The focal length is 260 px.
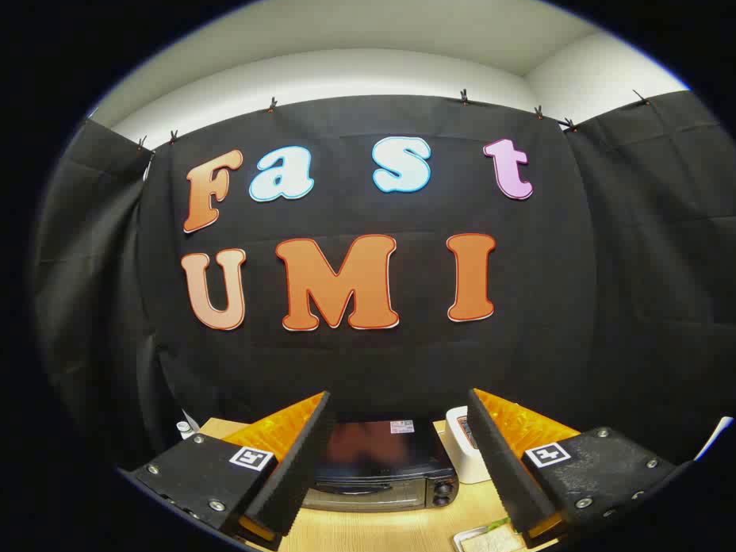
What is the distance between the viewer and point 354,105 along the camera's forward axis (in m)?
0.744

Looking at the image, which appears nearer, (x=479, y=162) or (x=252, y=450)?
(x=252, y=450)

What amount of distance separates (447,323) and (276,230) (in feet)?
1.951

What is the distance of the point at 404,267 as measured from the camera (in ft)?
2.343

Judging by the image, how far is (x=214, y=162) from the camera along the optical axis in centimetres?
76.4

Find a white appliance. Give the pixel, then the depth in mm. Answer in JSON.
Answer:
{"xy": [463, 449], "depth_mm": 360}

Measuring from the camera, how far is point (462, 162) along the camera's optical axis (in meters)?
0.721

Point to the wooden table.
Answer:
(382, 536)

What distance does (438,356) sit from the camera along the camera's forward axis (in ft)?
2.328

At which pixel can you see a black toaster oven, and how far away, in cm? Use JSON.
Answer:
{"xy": [378, 465], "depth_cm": 31.7}

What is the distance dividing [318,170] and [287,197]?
136 mm

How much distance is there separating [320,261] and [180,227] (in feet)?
1.956

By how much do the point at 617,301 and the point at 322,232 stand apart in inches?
41.07

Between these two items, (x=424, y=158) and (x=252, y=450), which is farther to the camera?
(x=424, y=158)

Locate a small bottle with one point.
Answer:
[184,427]

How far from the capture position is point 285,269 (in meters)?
0.727

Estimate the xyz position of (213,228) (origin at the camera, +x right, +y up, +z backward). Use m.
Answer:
(-0.523, 0.189, -0.754)

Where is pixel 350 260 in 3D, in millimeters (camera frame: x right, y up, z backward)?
(-50, 49, -716)

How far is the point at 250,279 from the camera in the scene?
73.9 cm

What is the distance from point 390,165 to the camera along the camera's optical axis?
730mm
